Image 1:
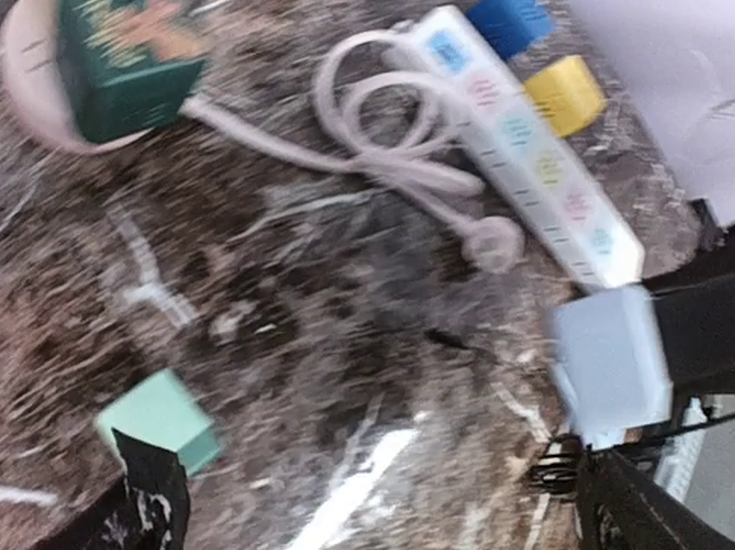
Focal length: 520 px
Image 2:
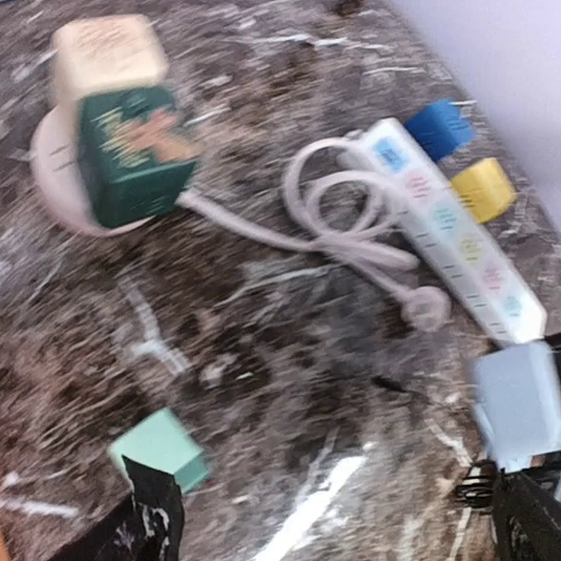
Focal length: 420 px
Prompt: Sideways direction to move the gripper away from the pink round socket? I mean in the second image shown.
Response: right

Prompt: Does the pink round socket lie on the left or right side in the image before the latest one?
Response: left

